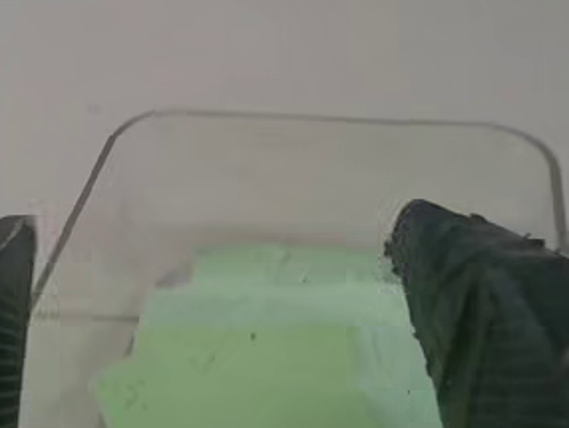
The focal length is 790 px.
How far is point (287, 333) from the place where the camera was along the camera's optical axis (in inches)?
9.52

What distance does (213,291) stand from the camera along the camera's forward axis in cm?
25.6

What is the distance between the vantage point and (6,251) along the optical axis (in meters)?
0.083

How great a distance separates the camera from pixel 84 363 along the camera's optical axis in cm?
23.6

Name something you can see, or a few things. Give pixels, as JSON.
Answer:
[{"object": "clear box", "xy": [114, 170]}]

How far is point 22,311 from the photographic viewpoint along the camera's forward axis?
90 millimetres

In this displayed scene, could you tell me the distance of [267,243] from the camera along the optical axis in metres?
0.272

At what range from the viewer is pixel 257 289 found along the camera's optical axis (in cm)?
25.6

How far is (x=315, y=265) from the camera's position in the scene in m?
0.265

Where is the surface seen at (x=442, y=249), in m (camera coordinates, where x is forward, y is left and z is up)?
(0.092, -0.017, -0.004)
